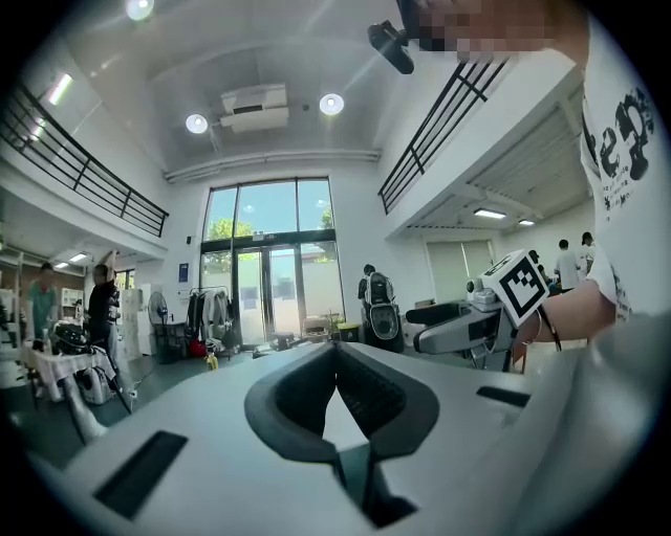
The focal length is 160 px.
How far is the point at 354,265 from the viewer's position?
429.1 cm

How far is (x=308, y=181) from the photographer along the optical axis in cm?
489.1

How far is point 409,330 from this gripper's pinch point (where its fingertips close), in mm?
3773

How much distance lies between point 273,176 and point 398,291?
5.285 metres

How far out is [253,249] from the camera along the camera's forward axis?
13.802 ft

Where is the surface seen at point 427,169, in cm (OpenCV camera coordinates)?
(185.3, -195.5, 262.8)

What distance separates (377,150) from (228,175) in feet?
16.348

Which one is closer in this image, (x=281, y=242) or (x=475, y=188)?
(x=475, y=188)

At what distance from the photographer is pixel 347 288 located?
13.696 ft

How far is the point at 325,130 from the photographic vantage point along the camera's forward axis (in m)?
4.119

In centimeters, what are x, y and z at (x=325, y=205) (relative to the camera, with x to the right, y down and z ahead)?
(-29.0, -189.7, 476.8)

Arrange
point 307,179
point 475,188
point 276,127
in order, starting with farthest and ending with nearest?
point 307,179 → point 276,127 → point 475,188

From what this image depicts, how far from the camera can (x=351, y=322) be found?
4027 mm

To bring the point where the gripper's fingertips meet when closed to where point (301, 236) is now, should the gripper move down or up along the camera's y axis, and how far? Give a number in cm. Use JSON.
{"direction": "up", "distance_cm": 90.6}

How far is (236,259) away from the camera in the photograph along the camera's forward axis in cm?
408.4

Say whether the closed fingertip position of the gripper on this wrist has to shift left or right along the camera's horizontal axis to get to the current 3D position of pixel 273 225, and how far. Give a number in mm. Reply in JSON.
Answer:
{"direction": "left", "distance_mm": 1833}

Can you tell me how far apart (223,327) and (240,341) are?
655mm

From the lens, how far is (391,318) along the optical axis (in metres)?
2.201

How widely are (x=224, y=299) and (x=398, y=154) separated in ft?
19.133

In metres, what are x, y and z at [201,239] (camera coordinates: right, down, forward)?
(-4.055, -0.825, 3.979)

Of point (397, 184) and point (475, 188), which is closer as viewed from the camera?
point (475, 188)

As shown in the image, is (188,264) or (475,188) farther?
(188,264)

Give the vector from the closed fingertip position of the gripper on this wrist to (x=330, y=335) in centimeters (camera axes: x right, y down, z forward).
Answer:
(-9.8, 149.7, 325.1)

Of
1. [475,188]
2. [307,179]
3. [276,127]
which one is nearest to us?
[475,188]

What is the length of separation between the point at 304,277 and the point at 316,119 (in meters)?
4.761

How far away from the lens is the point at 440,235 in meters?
4.764

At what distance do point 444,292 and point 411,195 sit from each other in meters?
3.280
